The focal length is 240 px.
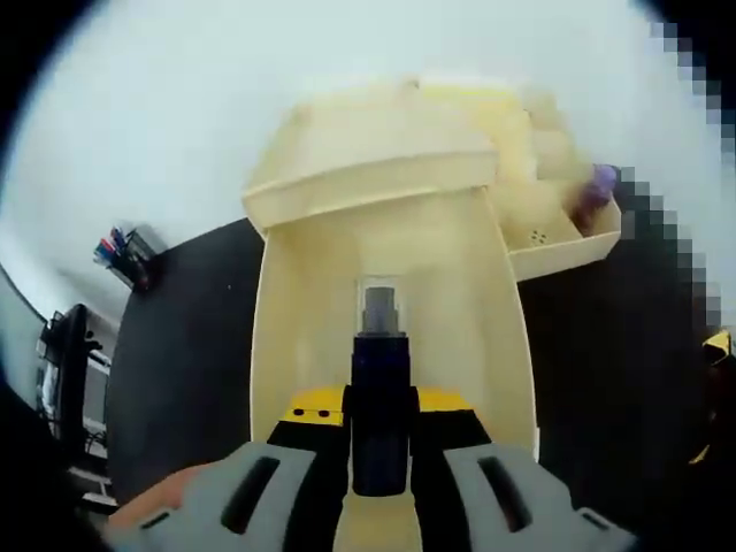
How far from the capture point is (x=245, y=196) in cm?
11.5

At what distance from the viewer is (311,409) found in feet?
0.274

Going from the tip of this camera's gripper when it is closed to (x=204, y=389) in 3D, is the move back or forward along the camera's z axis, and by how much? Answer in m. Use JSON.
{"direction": "forward", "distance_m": 0.069}

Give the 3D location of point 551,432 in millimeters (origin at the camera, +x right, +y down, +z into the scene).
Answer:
(146, 126, 125)

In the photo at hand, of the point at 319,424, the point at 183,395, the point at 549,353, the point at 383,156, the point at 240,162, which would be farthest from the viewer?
the point at 240,162

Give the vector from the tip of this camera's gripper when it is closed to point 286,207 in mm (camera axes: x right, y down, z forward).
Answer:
(-45, -89, 2)

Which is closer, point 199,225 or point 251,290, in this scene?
point 251,290

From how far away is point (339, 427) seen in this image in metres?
0.074

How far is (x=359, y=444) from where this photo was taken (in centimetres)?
9.0

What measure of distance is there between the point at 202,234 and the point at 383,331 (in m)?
0.415

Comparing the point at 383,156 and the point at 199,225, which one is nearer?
the point at 383,156

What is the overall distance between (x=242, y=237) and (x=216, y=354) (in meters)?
0.182

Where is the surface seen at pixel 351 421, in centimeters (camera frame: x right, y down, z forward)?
(-0.9, 6.3, 9.3)

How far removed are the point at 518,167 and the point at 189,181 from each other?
17.78 inches

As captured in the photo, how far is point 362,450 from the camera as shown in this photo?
89 mm

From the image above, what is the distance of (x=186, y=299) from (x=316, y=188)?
0.292 meters

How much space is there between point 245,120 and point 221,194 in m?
0.131

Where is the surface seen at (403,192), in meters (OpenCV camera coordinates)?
(0.017, -0.046, 0.127)

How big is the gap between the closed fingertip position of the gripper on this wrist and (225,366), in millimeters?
176

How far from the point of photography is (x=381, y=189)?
12.5cm

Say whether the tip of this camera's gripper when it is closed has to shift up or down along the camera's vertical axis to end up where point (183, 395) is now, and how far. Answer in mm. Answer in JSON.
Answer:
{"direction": "down", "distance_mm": 84}

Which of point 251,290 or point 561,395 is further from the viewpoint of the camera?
point 251,290

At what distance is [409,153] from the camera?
4.33 inches

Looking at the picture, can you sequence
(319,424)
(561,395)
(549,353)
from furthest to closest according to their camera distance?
(549,353)
(561,395)
(319,424)

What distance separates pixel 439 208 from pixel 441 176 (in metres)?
0.031

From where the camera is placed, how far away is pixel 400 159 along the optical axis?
0.368ft

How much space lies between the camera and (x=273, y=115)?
239 mm
